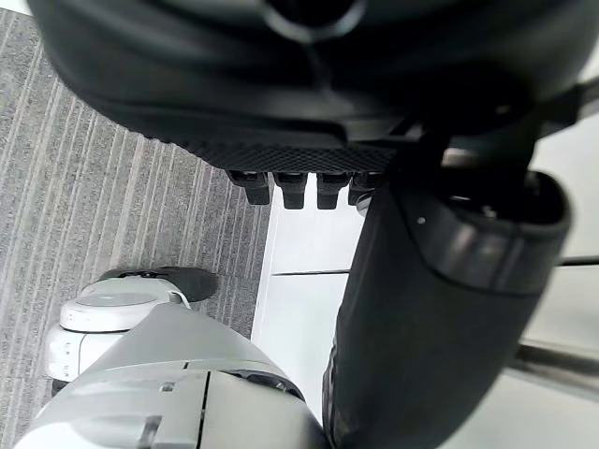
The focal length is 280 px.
Q1. How much farther away does the spot at pixel (101, 195) sit than the spot at pixel (559, 302) in cm? Say it as you would aloud.
A1. forty-two centimetres

Q2. How far from the camera would you say the spot at pixel (224, 397) is in cm? Say it as you would aloud.
A2. nine centimetres

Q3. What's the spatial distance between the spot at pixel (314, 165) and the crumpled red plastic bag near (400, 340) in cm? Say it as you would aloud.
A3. not in the image

